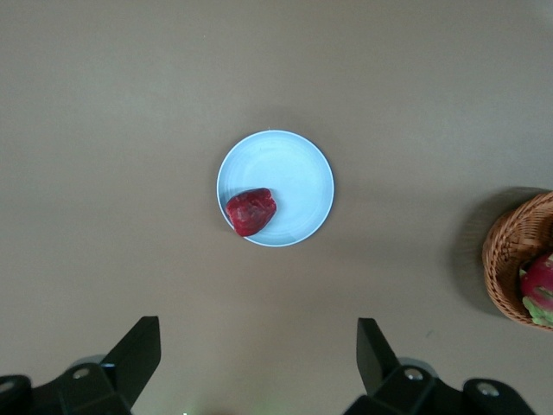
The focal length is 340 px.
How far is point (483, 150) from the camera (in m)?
0.580
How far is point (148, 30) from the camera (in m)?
0.547
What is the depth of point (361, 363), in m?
0.143
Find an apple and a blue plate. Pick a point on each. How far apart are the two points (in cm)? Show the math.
Apple: at (251, 212), depth ~ 52.4 cm
Blue plate: at (289, 169), depth ~ 58.4 cm
Gap in the image plane ~ 9.7 cm
Depth gap = 58.4 - 52.4 = 6.0 cm
Straight-line distance = sqrt(gap in the image plane**2 + depth gap**2) = sqrt(9.7**2 + 6.0**2) = 11.4 cm
